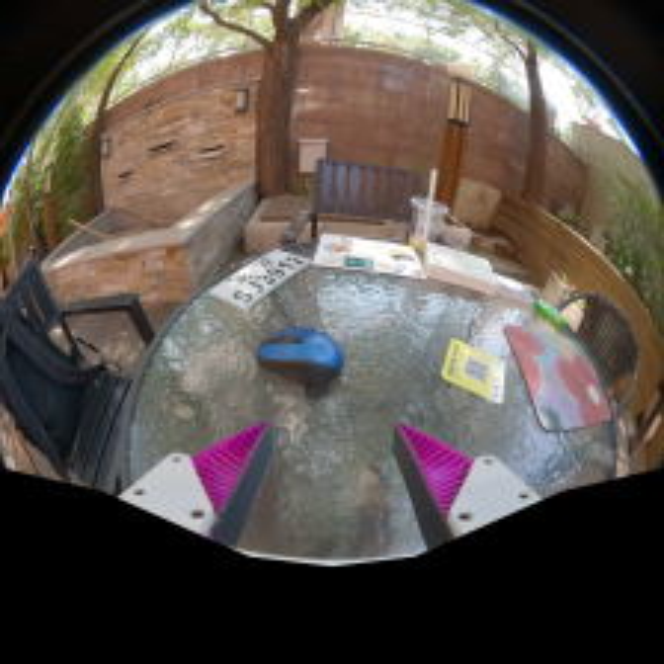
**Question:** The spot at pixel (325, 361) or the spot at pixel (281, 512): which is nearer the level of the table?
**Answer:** The spot at pixel (281, 512) is lower.

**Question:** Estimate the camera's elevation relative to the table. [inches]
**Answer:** The camera is at 8.6 inches.

